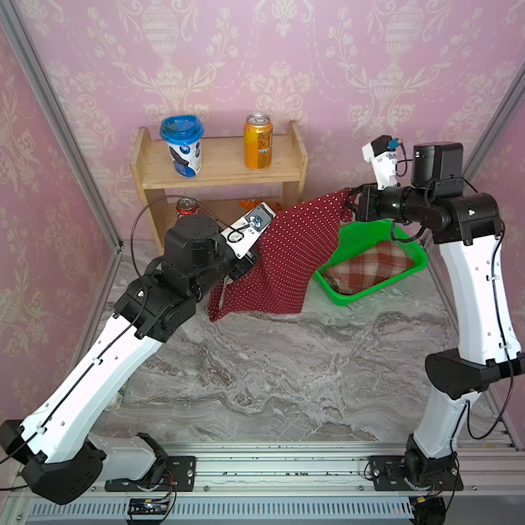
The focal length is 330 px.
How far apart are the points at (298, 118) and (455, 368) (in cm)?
72.9
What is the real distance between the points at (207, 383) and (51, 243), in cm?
57.1
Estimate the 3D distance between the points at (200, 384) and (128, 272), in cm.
49.5
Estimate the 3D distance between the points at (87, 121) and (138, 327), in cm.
77.5
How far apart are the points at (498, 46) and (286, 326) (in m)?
0.874
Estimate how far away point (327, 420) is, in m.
0.829
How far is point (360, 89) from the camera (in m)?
0.839
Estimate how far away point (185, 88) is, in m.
0.843
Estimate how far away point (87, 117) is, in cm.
90.3
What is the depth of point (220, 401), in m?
0.863
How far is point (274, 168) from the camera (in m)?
0.795
